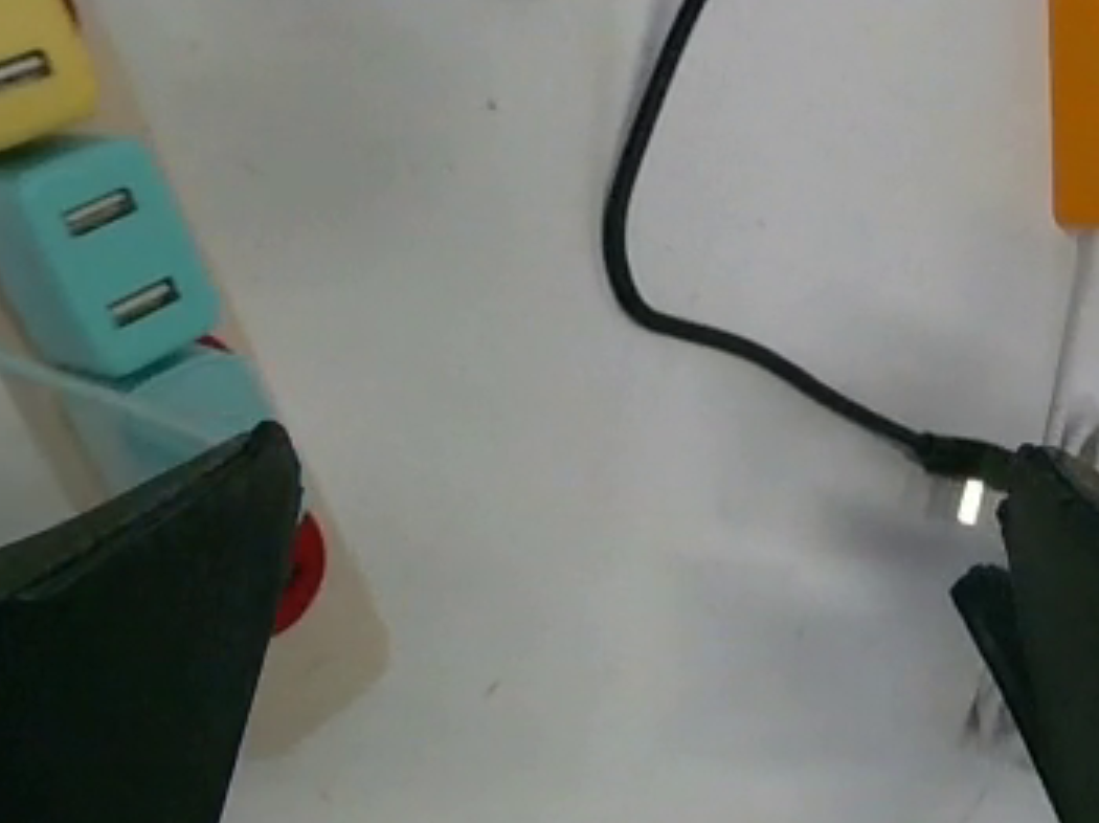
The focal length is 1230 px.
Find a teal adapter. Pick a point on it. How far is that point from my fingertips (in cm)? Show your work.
Where the fingertips would meet: at (650, 465), depth ≈ 14.9 cm
Teal adapter: at (80, 230), depth ≈ 21.6 cm
Forward = object depth − fingertip depth = 21.6 − 14.9 = 6.7 cm
Right of the fingertips ≈ -10.3 cm
Down from the fingertips ≈ -3.3 cm
Total distance = √(forward² + right² + down²) = √(6.7² + (-10.3)² + (-3.3)²) = 12.7 cm
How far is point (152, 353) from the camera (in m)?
0.227
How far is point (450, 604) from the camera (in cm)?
37.0
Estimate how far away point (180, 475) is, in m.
0.125
